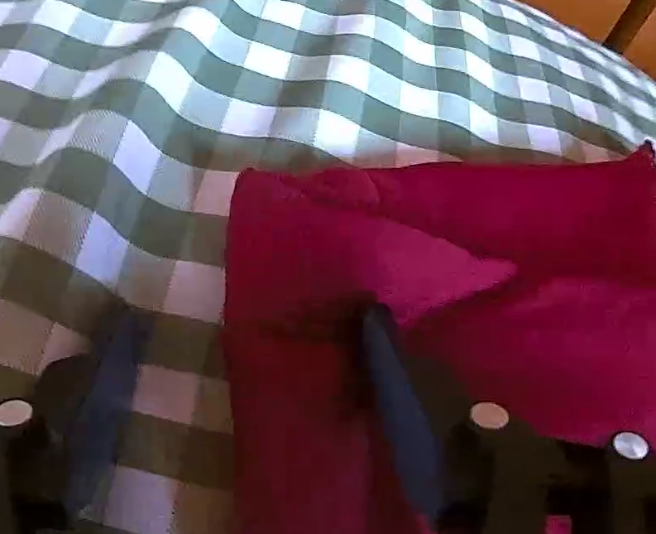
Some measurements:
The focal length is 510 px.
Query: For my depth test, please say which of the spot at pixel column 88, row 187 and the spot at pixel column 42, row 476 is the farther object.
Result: the spot at pixel column 88, row 187
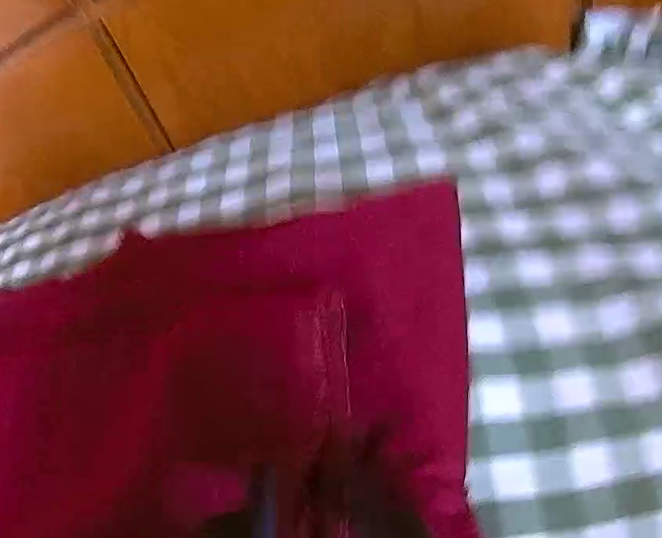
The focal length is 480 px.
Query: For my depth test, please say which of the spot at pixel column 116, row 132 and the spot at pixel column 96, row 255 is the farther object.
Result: the spot at pixel column 116, row 132
